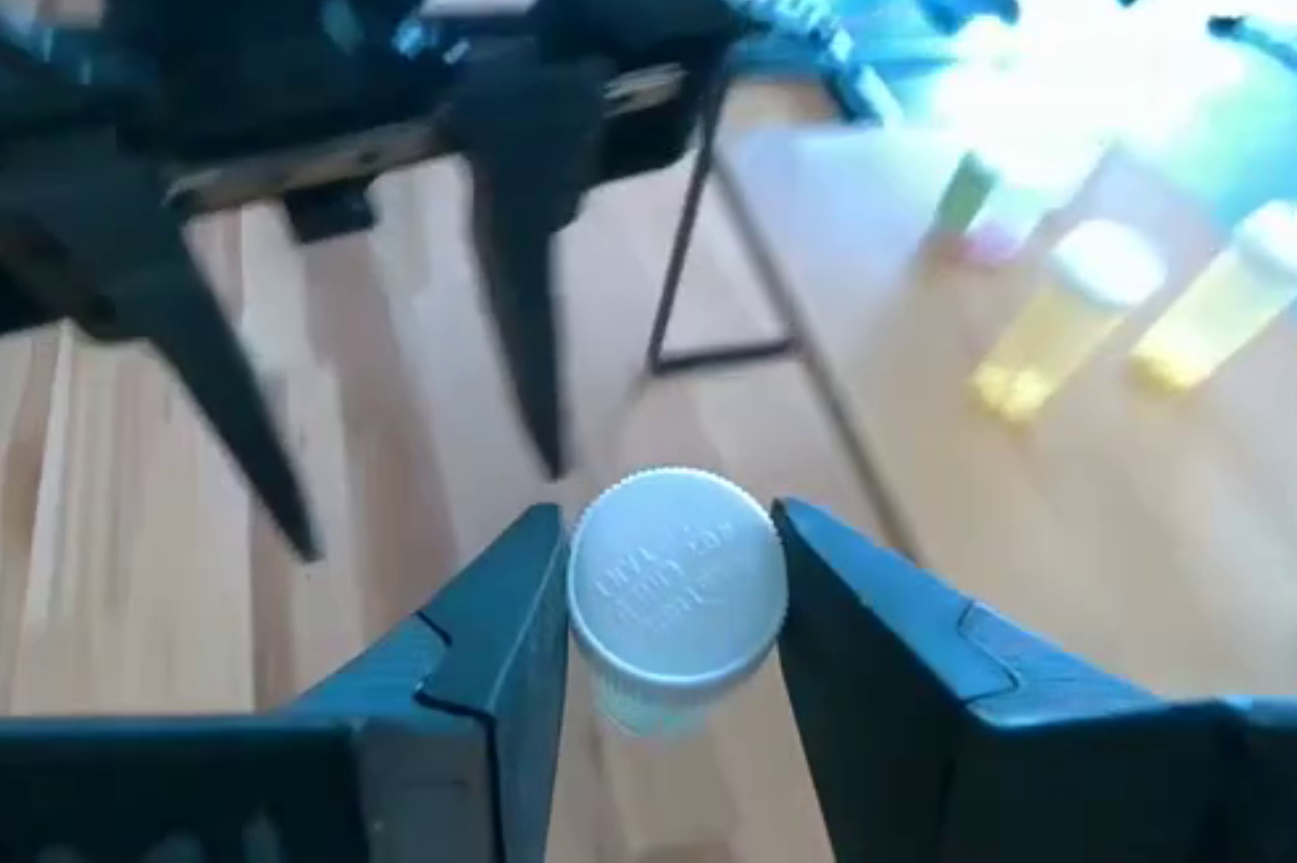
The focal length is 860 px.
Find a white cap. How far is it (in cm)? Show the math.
Location: (1108, 261)
Edges: (1072, 229), (1143, 300)
Apparent size = √((1143 − 1072)² + (300 − 229)²) = 100 px
True size ≈ 2.6 cm
Depth = focal length × true size ÷ apparent size = 860 × 2.6 ÷ 100 = 22.4 cm
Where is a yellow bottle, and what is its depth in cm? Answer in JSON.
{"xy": [1282, 256], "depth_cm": 24.4}
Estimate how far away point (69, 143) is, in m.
0.151
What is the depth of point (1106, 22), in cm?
263.4
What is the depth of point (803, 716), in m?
0.090
